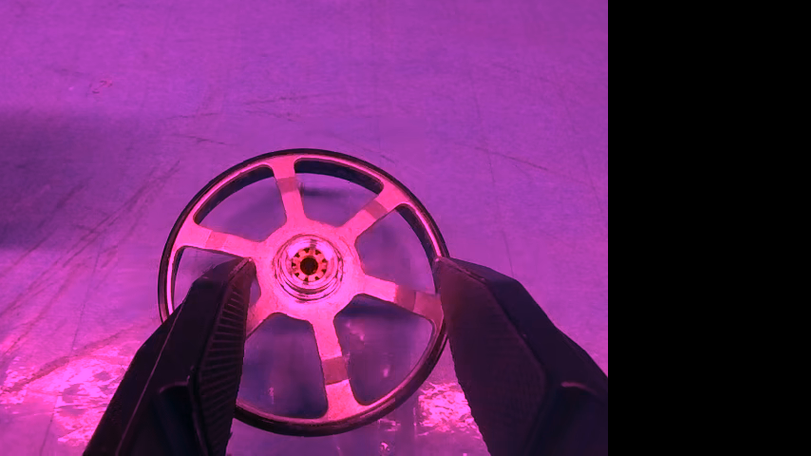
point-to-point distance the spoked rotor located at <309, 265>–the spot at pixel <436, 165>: 8.6 cm.
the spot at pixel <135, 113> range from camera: 17.0 cm.
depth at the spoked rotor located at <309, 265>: 10.5 cm.
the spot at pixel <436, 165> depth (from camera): 15.9 cm.
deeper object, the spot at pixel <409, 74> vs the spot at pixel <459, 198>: The spot at pixel <409, 74>.
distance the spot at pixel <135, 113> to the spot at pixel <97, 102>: 2.0 cm.
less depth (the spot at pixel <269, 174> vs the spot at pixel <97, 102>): The spot at pixel <269, 174>.
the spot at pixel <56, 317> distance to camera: 13.3 cm.
